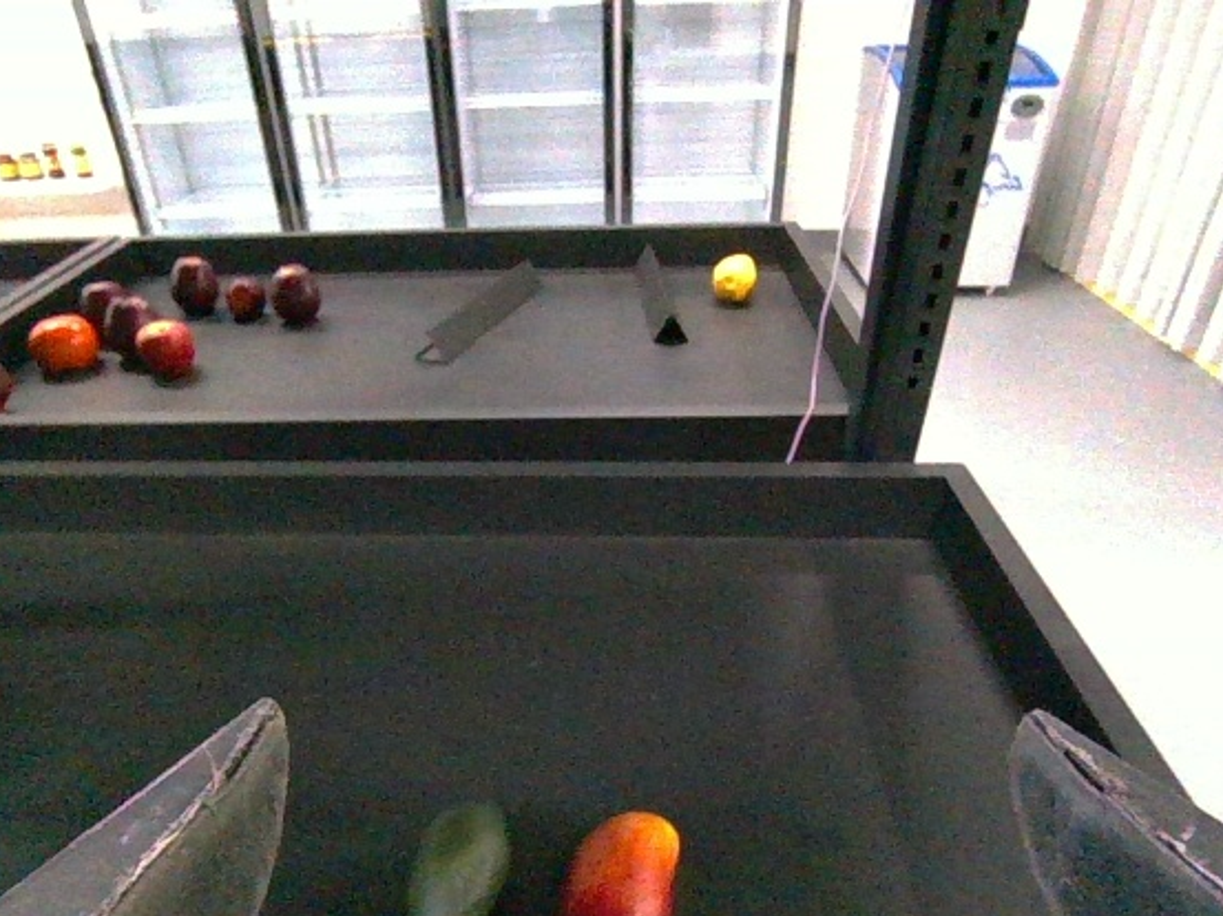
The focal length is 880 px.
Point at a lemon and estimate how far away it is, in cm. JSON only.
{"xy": [735, 275], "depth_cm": 136.4}
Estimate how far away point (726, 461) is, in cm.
92.7
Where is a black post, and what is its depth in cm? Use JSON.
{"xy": [965, 38], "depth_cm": 63.7}
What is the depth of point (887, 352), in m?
0.796
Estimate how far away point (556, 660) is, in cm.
70.5
